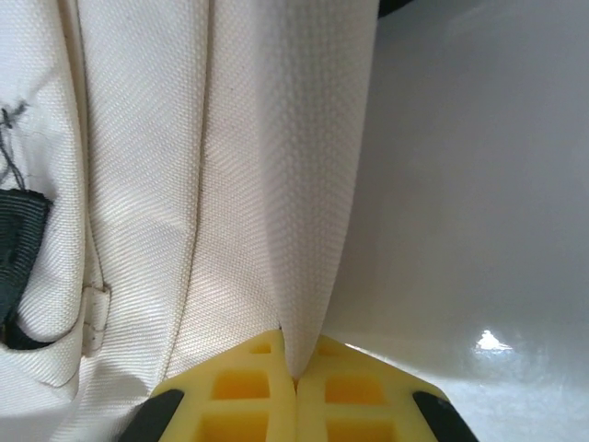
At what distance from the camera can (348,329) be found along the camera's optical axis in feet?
0.315

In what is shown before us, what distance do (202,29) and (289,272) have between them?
56 millimetres

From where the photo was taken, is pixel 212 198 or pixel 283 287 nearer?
pixel 283 287

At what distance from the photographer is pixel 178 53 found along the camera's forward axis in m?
0.081

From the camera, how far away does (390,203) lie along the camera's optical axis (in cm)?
8.0

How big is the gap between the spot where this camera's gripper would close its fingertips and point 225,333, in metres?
0.021

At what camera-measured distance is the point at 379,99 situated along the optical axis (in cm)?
7.4

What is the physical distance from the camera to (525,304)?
0.243ft

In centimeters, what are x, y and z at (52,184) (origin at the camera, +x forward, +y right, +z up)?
(9.5, -6.4, 0.9)

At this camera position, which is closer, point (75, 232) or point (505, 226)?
point (505, 226)

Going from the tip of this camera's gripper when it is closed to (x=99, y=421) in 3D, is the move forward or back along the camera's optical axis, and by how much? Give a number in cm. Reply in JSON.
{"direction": "forward", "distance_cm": 3.0}

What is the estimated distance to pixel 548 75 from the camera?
0.061m

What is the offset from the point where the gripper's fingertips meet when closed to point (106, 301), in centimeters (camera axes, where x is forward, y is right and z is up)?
(1.3, -5.7, 1.0)

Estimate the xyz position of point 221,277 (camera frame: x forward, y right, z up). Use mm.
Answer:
(96, -19, -15)

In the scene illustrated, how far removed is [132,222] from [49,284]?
30 mm

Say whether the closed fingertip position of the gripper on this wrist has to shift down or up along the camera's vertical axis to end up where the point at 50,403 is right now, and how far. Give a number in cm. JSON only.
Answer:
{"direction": "down", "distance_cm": 3.2}

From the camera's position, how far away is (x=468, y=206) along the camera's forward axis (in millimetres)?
73

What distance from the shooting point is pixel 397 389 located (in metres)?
0.064

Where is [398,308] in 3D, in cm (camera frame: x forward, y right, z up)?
(8.7, 2.6, -2.1)

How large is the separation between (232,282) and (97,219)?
4.2 cm

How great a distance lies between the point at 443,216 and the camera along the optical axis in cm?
7.6

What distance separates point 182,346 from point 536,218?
0.095m

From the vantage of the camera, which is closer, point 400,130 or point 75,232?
point 400,130

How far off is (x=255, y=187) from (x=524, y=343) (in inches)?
2.71

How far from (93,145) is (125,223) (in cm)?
2.2
